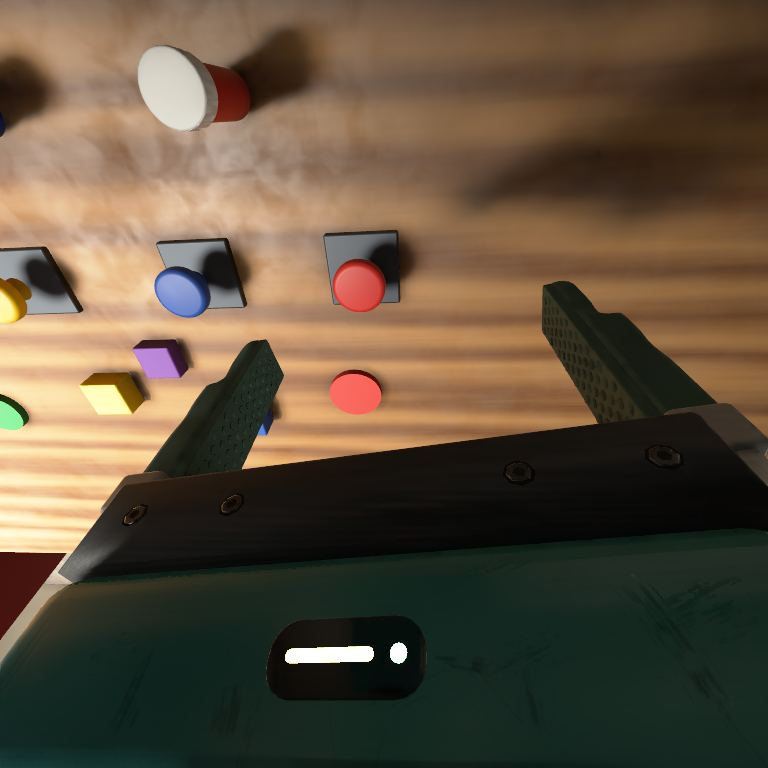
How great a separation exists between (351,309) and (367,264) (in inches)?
1.45

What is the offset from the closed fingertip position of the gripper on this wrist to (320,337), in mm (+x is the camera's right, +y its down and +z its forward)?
(-68, -24, 201)

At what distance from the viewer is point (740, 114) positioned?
0.781 ft

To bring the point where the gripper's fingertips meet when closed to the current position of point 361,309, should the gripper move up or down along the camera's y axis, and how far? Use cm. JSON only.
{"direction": "up", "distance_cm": 3.7}

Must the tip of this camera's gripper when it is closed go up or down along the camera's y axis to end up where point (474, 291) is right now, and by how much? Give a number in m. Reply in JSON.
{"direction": "up", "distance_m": 0.060}

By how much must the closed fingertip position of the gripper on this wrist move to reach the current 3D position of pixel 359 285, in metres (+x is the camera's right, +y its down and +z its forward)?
(-0.025, -0.053, 0.120)

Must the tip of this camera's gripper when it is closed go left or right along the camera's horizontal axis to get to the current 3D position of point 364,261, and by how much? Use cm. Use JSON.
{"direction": "left", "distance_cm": 2.1}

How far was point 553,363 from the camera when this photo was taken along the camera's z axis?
35.7 centimetres

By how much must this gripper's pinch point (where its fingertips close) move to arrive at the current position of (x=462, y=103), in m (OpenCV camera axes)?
(0.045, -0.165, 0.090)

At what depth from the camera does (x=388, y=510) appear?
5.8cm

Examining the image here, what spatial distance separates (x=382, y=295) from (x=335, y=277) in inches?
1.46

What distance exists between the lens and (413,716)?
0.122ft

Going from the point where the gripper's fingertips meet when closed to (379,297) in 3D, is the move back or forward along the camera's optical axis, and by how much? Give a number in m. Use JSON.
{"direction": "forward", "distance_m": 0.125}

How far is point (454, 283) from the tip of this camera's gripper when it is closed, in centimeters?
18.4

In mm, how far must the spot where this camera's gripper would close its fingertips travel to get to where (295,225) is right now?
193

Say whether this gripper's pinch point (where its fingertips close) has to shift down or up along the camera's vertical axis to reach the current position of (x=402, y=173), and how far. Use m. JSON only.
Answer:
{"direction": "up", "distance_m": 0.133}

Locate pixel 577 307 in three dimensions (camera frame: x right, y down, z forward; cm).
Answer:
(6.2, -2.4, 11.7)

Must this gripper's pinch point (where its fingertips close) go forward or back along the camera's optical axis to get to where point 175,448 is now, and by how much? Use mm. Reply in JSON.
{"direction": "back", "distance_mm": 45}

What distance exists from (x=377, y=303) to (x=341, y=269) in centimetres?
3.6

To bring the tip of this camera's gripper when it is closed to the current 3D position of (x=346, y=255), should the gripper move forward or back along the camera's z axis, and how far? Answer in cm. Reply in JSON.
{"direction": "forward", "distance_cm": 14.7}
